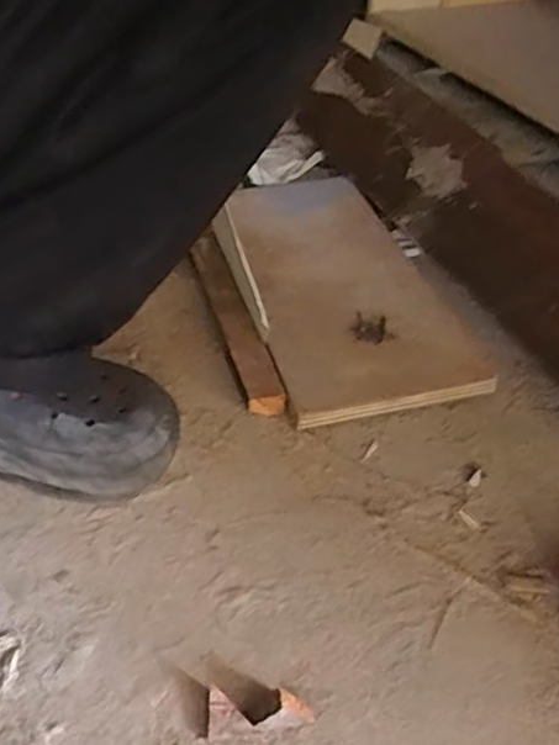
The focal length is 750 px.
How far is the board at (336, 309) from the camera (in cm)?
73.1
